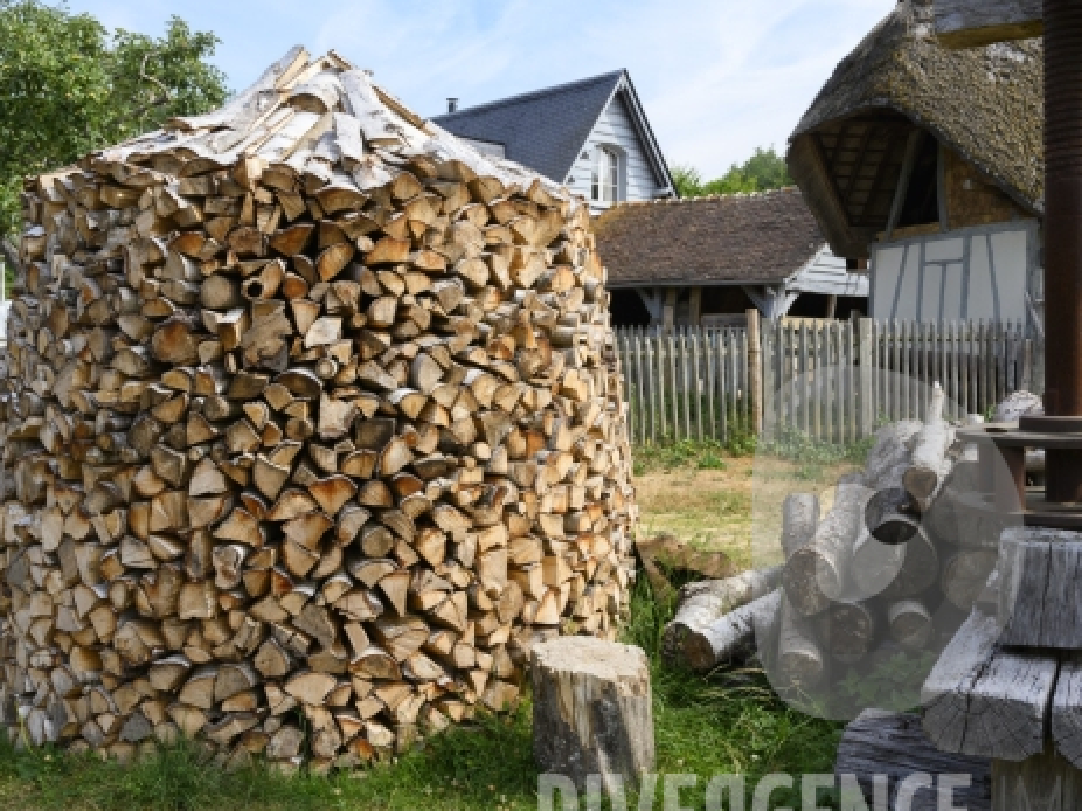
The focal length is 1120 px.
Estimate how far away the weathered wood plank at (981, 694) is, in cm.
236.5
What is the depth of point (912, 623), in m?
4.40
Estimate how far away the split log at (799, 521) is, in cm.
534.8
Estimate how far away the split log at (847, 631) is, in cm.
445.3
